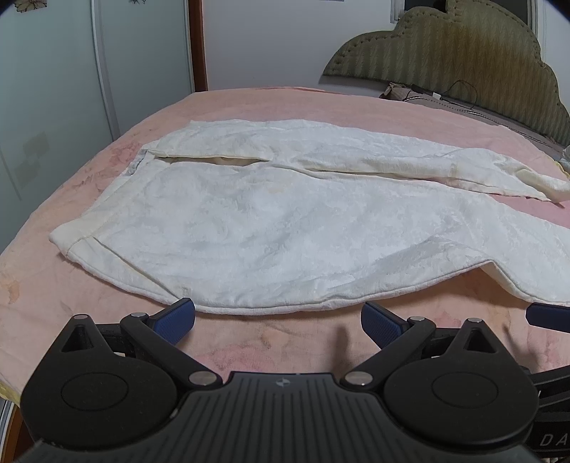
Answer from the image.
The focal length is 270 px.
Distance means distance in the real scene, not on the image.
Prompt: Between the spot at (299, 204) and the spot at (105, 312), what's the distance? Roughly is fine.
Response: about 0.21 m

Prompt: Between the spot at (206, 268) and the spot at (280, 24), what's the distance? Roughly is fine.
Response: about 1.62 m

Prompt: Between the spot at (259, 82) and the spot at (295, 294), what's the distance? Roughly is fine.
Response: about 1.65 m

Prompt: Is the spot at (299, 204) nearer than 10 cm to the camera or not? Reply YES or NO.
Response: NO

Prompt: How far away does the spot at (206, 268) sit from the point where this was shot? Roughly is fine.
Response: about 0.21 m

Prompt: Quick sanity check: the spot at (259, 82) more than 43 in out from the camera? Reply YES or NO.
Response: YES

